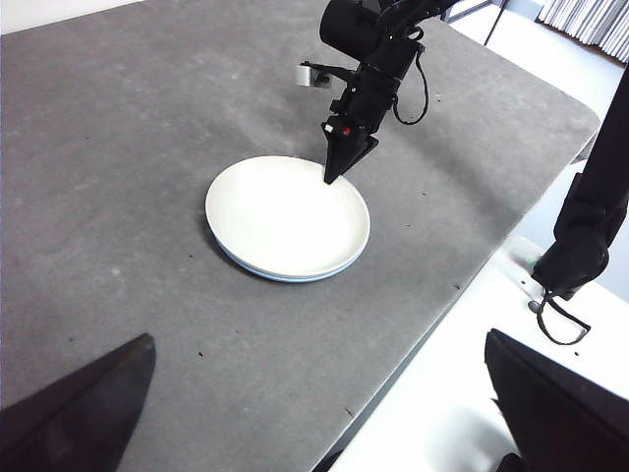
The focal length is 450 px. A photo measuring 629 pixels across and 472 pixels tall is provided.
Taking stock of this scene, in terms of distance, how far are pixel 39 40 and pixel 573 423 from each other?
882mm

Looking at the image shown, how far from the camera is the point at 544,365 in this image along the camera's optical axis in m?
0.098

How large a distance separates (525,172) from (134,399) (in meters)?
0.757

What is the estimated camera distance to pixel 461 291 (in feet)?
1.859

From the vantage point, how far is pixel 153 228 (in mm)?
536

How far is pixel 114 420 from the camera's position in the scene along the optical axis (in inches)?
4.03

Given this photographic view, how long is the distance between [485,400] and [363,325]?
15.0 cm

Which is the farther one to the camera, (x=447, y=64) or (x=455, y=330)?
(x=447, y=64)

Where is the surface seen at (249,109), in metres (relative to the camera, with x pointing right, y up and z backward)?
(-0.116, 0.202, -0.713)

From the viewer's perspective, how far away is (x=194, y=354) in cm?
45.1

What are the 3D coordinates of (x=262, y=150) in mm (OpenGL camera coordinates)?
(-87, 127, -660)

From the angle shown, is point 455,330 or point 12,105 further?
point 12,105

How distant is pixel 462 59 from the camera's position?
95.1 cm

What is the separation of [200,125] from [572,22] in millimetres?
3076

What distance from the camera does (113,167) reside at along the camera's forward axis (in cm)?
58.4

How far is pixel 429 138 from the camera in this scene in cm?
75.6

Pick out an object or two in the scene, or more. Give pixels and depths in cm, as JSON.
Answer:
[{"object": "black arm mount", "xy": [590, 225], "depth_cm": 50.2}, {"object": "white plate", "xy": [285, 211], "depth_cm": 57.8}]

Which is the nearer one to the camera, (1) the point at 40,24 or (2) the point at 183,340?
(2) the point at 183,340
